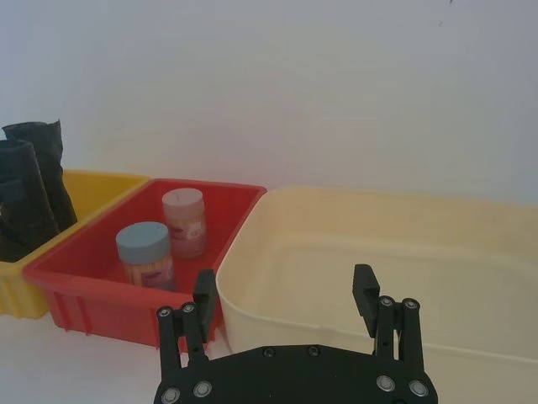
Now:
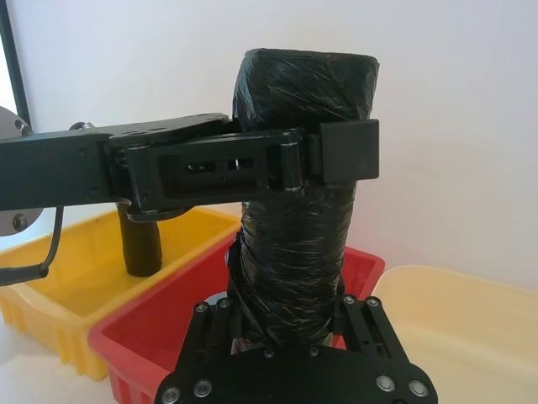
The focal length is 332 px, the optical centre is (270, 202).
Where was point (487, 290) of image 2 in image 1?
[337, 194]
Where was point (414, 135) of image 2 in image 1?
[276, 87]
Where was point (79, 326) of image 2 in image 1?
[12, 274]
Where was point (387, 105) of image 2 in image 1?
[252, 63]
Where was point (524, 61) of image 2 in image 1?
[339, 23]
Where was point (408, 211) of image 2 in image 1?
[283, 149]
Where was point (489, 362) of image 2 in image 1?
[345, 244]
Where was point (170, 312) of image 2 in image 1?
[93, 255]
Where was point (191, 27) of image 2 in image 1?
out of view
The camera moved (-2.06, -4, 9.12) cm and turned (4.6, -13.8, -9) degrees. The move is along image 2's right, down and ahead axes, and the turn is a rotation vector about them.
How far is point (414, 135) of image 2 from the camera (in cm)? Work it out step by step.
Match in image 1: (276, 87)
Lens distortion: small
Corrected for the turn = (276, 87) rotated by (-4.6, 13.8, 9) degrees = (373, 121)
Disparity in x = 373 - 414 = -41 px
Pixels from centre = 373 - 270 = 103 px
Depth = (focal length × move right - pixels from centre × move ahead) / disparity = (332 × (-2.06) - 103 × 9.12) / (-41) = (-683.92 - 939.36) / (-41) = -1623.28 / (-41) = 39.6 cm
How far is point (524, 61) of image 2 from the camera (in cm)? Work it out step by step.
Match in image 1: (339, 23)
Lens distortion: small
Corrected for the turn = (339, 23) rotated by (-4.6, 13.8, 9) degrees = (451, 61)
Disparity in x = 451 - 524 = -73 px
Pixels from centre = 451 - 270 = 181 px
Depth = (focal length × move right - pixels from centre × move ahead) / disparity = (332 × (-2.06) - 181 × 9.12) / (-73) = (-683.92 - 1650.72) / (-73) = -2334.64 / (-73) = 32.0 cm
